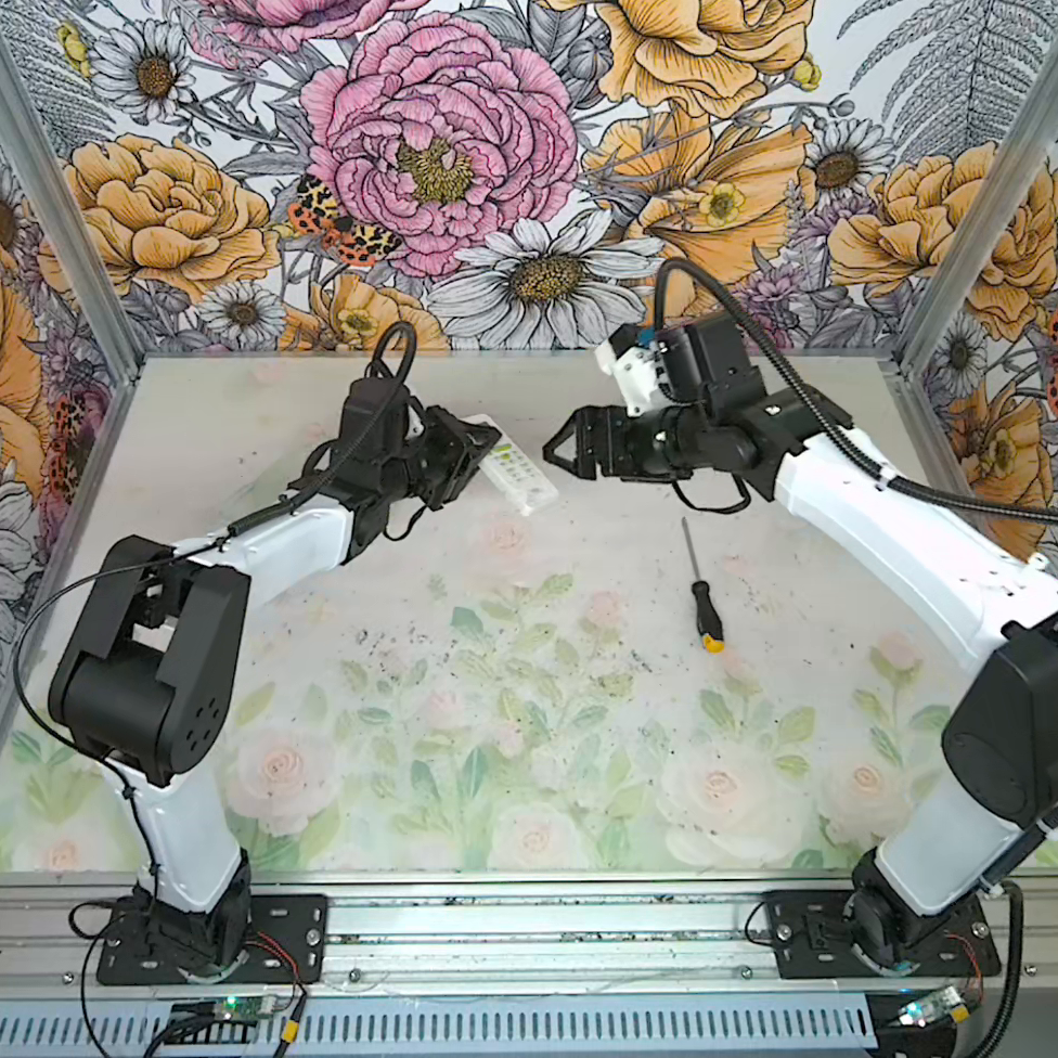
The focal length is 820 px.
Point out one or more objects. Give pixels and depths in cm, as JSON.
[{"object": "black yellow screwdriver", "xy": [710, 629], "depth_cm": 94.0}, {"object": "aluminium front rail", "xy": [378, 942], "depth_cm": 76.7}]
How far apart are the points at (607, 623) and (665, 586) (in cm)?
8.7
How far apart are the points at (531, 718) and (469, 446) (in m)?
0.31
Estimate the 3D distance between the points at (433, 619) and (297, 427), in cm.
35.7
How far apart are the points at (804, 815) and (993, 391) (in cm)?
62.0
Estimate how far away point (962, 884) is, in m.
0.60
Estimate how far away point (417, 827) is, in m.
0.82
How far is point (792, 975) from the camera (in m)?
0.73
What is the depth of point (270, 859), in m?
0.80
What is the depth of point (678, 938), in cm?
76.8
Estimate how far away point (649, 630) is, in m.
0.96
